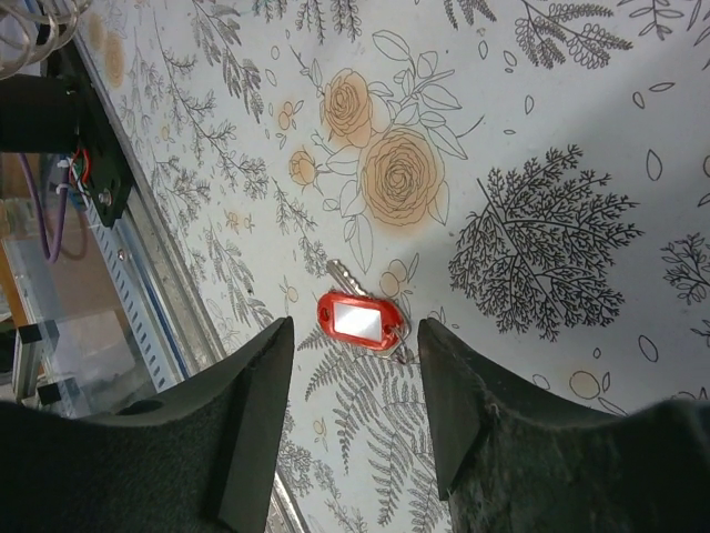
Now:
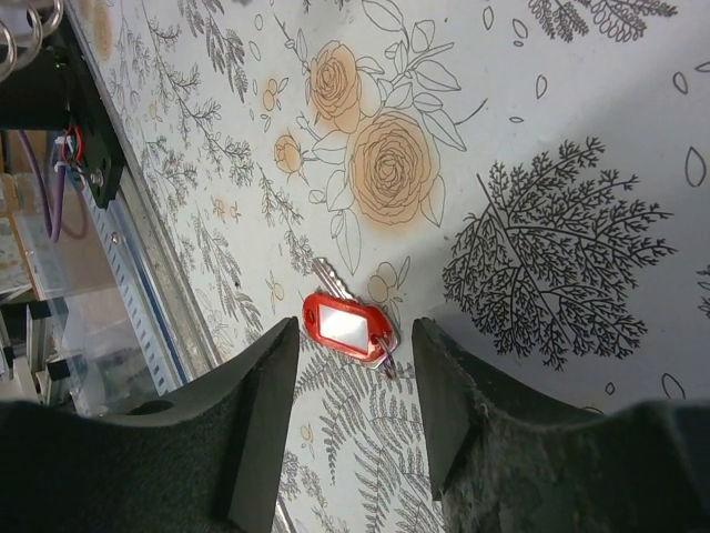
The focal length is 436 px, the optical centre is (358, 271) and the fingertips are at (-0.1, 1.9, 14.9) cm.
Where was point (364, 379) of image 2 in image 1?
[377, 368]
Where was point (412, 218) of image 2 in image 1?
[420, 219]
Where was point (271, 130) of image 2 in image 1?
[286, 147]
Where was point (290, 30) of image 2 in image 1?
[305, 60]
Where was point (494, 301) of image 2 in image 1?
[495, 286]
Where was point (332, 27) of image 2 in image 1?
[345, 57]
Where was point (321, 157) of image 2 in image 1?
[334, 169]
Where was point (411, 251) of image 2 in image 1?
[419, 248]
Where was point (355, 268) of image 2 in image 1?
[367, 266]
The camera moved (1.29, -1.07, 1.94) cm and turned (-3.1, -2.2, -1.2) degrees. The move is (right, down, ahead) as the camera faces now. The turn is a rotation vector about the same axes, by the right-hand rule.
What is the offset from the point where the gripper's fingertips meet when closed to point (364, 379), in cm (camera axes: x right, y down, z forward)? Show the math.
In image 1: (377, 368)
Lens distortion: small
Without the rotation = (377, 368) rotated by (3.1, 2.2, 1.2) degrees = (392, 344)
Parallax in y = 344 - 379 = -35 px
Pixels from centre = 344 - 271 = 73 px
Depth = (focal length · move down - pixels from centre · move ahead) / parallax = (436 · (-1.07) - 73 · 1.94) / (-35) = (-466.52 - 141.62) / (-35) = -608.14 / (-35) = 17.4 cm
Right of the camera = (x - centre x) · depth / focal length = (364 - 358) · 17.4 / 436 = 0.2 cm
Down from the camera = (y - centre y) · depth / focal length = (379 - 271) · 17.4 / 436 = 4.3 cm
Offset = (right, down, depth) - fingertips = (0.2, 4.3, 17.4) - (-0.1, 1.9, 14.9) = (0.3, 2.4, 2.5) cm
Is that point where the fingertips would close? no
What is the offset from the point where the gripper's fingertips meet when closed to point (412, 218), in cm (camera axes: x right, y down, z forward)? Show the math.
In image 1: (420, 219)
Lens distortion: small
Without the rotation = (420, 219) rotated by (3.1, 2.2, 1.2) degrees = (439, 196)
Parallax in x = 439 - 412 = 27 px
Pixels from centre = 439 - 358 = 81 px
Depth = (focal length · move right - pixels from centre · move ahead) / parallax = (436 · 1.29 - 81 · 1.94) / 27 = (562.44 - 157.14) / 27 = 405.3 / 27 = 15.0 cm
Right of the camera = (x - centre x) · depth / focal length = (412 - 358) · 15.0 / 436 = 1.9 cm
Down from the camera = (y - centre y) · depth / focal length = (218 - 271) · 15.0 / 436 = -1.8 cm
Offset = (right, down, depth) - fingertips = (1.9, -1.8, 15.0) - (-0.1, 1.9, 14.9) = (2.0, -3.7, 0.1) cm
Is that point where the fingertips would close? no
